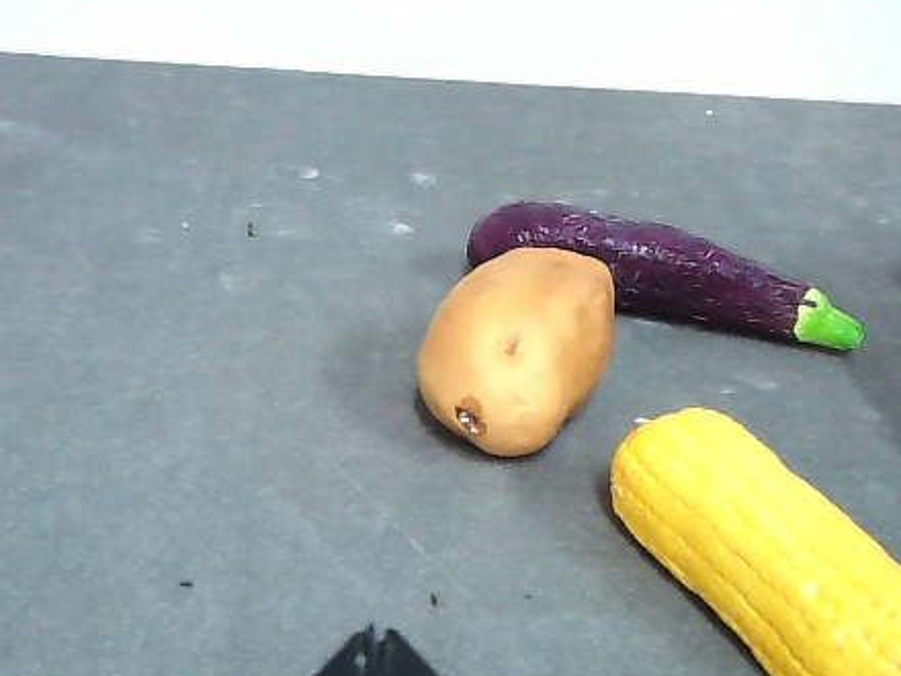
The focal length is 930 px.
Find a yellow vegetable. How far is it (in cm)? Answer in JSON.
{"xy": [848, 634], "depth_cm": 23.0}
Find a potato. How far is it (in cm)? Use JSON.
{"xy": [521, 332], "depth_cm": 30.2}
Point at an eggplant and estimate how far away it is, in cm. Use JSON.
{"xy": [672, 275], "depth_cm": 39.6}
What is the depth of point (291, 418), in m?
0.335
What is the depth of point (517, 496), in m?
0.310
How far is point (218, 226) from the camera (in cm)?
46.0
